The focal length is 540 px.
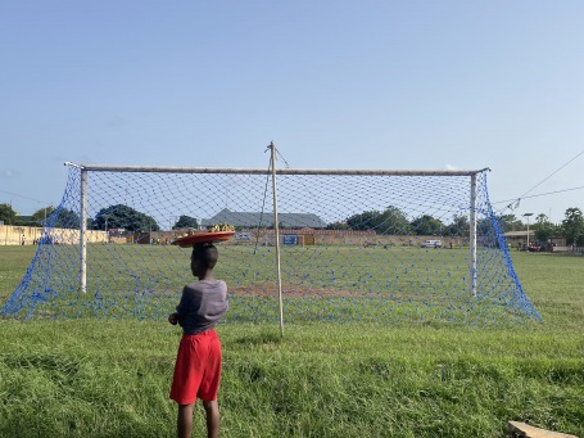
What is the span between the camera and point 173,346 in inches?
244

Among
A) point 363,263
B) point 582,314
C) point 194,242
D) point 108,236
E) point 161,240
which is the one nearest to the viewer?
point 194,242

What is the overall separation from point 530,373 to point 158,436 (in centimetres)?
347

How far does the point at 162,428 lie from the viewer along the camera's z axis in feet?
13.5

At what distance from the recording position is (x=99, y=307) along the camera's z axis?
9482mm

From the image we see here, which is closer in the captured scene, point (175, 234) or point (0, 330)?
point (0, 330)

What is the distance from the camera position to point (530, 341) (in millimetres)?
6781

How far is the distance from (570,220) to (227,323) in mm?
76783

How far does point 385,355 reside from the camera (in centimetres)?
550

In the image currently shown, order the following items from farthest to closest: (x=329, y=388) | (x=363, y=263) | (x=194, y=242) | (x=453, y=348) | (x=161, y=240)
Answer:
(x=363, y=263), (x=161, y=240), (x=453, y=348), (x=329, y=388), (x=194, y=242)

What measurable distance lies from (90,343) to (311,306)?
15.2ft

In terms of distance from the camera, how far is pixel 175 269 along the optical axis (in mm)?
16981

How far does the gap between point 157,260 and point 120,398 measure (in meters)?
9.15

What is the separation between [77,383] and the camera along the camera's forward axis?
186 inches

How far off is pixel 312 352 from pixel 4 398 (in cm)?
304

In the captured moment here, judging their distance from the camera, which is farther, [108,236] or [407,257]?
[407,257]

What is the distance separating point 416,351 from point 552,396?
5.55 ft

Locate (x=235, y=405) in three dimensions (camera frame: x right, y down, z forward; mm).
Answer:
(-478, 1577, 4473)

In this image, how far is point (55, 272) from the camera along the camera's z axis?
465 inches

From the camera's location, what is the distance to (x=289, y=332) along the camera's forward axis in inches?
281

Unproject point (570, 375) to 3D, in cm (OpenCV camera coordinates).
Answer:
(266, 150, 506)

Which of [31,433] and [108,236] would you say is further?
[108,236]

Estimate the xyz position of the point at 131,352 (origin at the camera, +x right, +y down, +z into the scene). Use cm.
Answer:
(-170, 142, 563)
